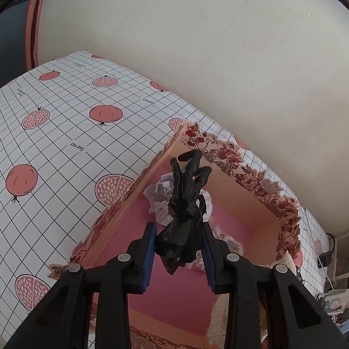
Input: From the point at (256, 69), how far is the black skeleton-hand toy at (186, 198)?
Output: 41.8 cm
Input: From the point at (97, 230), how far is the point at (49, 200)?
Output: 14.8 cm
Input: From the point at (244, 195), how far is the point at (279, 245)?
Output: 10.0 cm
